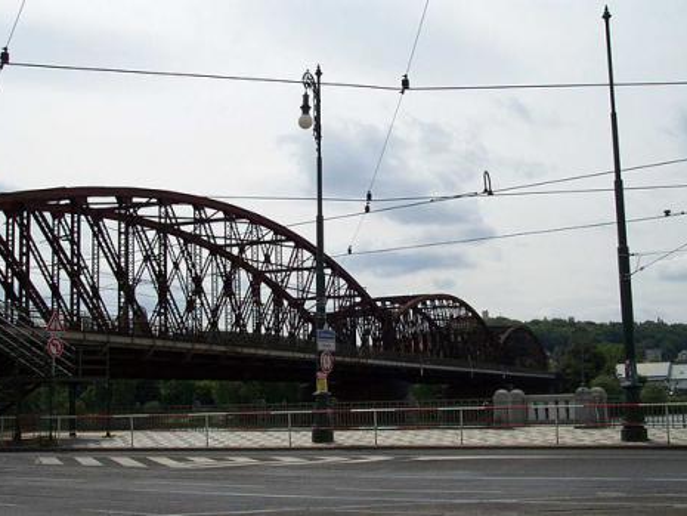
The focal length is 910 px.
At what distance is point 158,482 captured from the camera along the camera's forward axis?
18.2 meters

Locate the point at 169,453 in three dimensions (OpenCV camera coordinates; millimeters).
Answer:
(-5323, 5953, 27577)

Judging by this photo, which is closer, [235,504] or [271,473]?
[235,504]

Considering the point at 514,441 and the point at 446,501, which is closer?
the point at 446,501

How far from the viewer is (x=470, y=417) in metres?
32.5

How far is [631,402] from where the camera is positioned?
80.5ft

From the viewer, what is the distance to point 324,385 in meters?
28.6

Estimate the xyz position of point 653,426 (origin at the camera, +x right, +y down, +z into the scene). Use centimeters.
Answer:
(1022, 555, 3017)

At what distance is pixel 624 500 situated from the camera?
43.5 feet

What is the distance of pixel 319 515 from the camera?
40.7ft

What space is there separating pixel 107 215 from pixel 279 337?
17.4 metres

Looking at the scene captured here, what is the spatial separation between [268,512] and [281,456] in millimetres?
12444

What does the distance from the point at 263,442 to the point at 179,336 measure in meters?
27.3

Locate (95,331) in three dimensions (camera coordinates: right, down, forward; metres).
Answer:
(-12.97, 3.86, 47.09)

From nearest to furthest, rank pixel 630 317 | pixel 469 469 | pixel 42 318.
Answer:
pixel 469 469 → pixel 630 317 → pixel 42 318

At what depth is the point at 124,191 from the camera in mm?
58441

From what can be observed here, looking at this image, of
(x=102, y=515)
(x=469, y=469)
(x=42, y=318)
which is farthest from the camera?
(x=42, y=318)

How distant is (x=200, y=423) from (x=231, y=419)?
1.37 meters

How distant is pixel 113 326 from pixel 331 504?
136 feet

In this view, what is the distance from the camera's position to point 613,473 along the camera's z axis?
17244mm

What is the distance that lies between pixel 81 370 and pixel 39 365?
7.79ft

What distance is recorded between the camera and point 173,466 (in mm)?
22572

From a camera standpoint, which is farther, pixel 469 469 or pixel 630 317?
pixel 630 317
